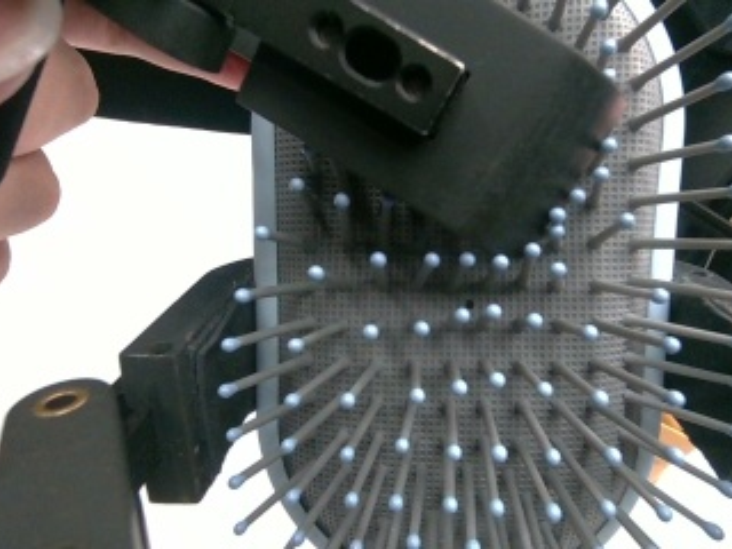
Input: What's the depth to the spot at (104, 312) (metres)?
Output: about 0.243m
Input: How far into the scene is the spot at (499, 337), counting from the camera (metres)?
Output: about 0.081m
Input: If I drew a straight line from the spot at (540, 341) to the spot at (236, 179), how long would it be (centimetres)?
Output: about 35.4cm
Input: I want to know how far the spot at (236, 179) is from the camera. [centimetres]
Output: about 39.9cm
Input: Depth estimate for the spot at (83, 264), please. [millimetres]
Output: about 264mm
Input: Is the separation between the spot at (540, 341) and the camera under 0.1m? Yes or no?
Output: yes
